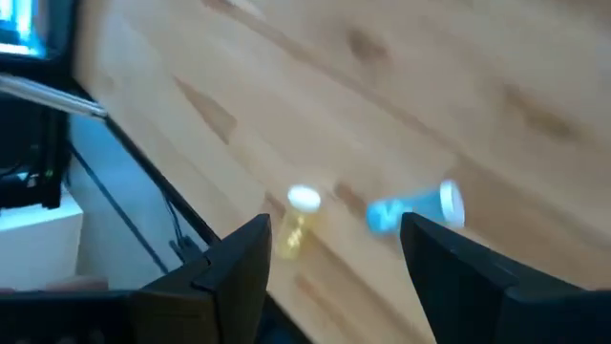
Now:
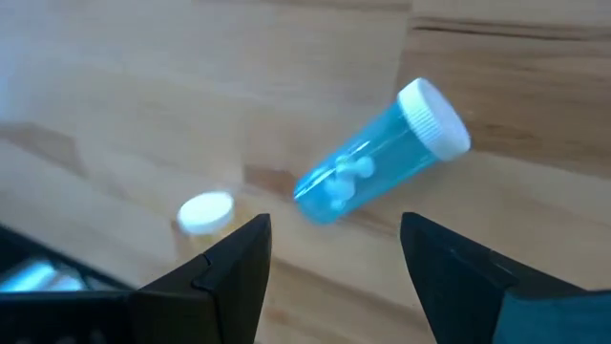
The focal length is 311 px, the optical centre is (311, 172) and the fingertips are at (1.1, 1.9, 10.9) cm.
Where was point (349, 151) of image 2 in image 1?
[404, 201]
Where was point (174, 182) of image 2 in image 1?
[288, 172]
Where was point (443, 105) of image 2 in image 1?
[458, 201]
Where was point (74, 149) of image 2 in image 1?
[233, 126]
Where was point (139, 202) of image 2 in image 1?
[255, 174]
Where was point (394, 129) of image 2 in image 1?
[432, 202]
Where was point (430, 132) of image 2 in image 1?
[448, 212]
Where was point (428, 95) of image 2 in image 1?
[453, 194]
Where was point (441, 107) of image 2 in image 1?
[456, 202]
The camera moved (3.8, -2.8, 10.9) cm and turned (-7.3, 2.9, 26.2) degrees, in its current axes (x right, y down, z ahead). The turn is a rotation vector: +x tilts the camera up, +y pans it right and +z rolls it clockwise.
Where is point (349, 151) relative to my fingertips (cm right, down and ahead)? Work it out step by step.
Same point in image 1: (404, 201)
Lens distortion: small
Corrected for the turn = (404, 201) rotated by (7.3, -2.9, -26.2) degrees = (382, 122)
Disparity in x = 382 - 349 = 33 px
Pixels from centre = 382 - 311 = 71 px
Depth = (focal length × move right - pixels from centre × move ahead) / disparity = (311 × 3.8 - 71 × 10.9) / 33 = (1181.8 - 773.9) / 33 = 407.9 / 33 = 12.4 cm
Right of the camera = (x - centre x) × depth / focal length = (349 - 311) × 12.4 / 311 = 1.5 cm
Down from the camera = (y - centre y) × depth / focal length = (151 - 172) × 12.4 / 311 = -0.8 cm
Offset = (right, down, depth) - fingertips = (1.5, -0.8, 12.4) - (1.1, 1.9, 10.9) = (0.4, -2.7, 1.5) cm
Would closing now pinch that exact spot? no
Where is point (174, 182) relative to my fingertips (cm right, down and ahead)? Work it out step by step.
Same point in image 1: (288, 172)
Lens distortion: small
Corrected for the turn = (288, 172) rotated by (7.3, -2.9, -26.2) degrees = (266, 147)
Disparity in x = 266 - 174 = 92 px
Pixels from centre = 266 - 311 = -45 px
Depth = (focal length × move right - pixels from centre × move ahead) / disparity = (311 × 3.8 - (-45) × 10.9) / 92 = (1181.8 - (-490.5)) / 92 = 1672.3 / 92 = 18.2 cm
Right of the camera = (x - centre x) × depth / focal length = (174 - 311) × 18.2 / 311 = -8.0 cm
Down from the camera = (y - centre y) × depth / focal length = (182 - 172) × 18.2 / 311 = 0.6 cm
Offset = (right, down, depth) - fingertips = (-8.0, 0.6, 18.2) - (1.1, 1.9, 10.9) = (-9.1, -1.3, 7.3) cm
Would closing now pinch that exact spot? no
